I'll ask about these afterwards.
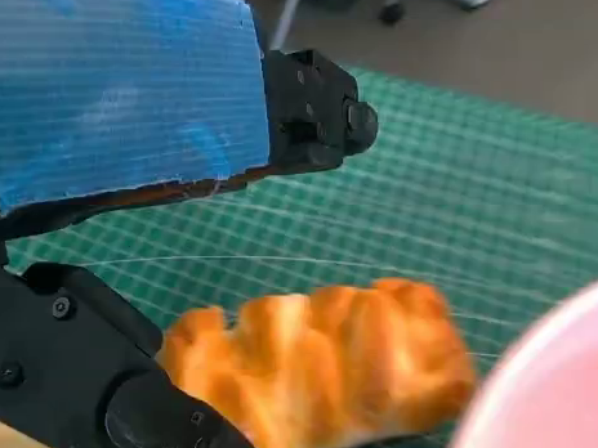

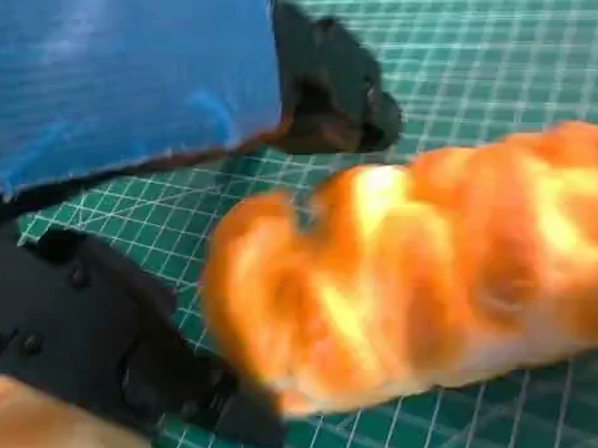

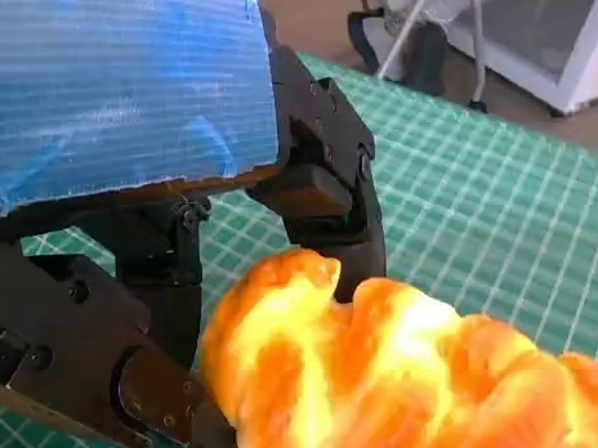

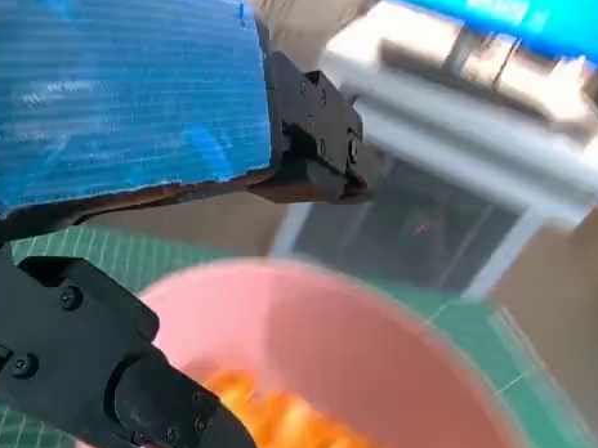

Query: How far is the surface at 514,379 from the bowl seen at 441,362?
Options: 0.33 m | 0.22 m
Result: 0.22 m
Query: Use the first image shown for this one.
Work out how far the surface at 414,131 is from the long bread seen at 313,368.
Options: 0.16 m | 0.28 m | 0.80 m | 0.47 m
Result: 0.16 m
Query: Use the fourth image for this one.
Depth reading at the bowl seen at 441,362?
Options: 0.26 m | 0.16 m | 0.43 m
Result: 0.26 m
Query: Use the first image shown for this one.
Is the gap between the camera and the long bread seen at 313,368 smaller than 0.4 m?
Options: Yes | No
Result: Yes
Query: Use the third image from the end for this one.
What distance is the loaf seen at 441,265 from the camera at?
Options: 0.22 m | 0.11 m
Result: 0.11 m
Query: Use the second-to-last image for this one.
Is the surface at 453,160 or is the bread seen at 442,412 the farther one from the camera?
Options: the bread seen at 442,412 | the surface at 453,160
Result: the surface at 453,160
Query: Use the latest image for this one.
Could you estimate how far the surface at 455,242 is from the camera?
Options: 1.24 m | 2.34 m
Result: 1.24 m
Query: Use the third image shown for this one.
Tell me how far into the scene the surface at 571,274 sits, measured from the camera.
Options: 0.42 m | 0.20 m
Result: 0.20 m
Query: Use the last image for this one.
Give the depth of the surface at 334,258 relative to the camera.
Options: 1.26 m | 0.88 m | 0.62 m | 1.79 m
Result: 1.26 m
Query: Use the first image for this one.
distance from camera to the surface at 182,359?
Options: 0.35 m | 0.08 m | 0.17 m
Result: 0.17 m
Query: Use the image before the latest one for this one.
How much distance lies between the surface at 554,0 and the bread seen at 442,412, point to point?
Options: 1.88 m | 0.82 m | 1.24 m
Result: 1.24 m
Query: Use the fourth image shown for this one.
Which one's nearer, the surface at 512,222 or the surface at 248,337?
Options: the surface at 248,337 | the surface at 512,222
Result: the surface at 248,337
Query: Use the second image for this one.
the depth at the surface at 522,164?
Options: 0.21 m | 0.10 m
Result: 0.10 m
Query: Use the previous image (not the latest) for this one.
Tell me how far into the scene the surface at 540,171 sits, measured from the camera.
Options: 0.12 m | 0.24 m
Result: 0.24 m
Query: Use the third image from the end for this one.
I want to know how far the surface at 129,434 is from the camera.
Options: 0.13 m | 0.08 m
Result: 0.13 m
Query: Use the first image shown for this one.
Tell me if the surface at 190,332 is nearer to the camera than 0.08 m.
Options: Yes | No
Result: No
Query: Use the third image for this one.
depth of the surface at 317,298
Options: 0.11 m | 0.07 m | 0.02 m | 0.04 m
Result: 0.11 m
